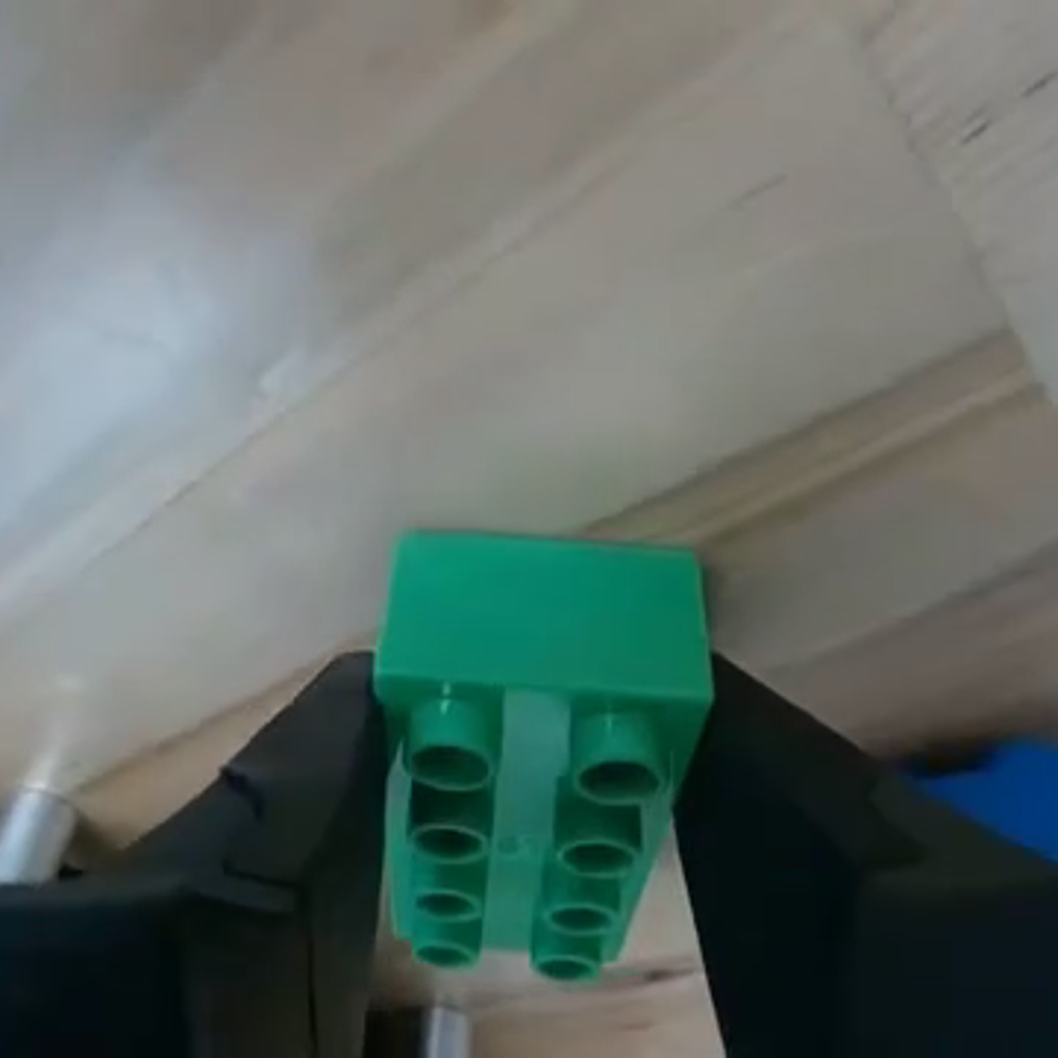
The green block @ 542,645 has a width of 1.1 in.
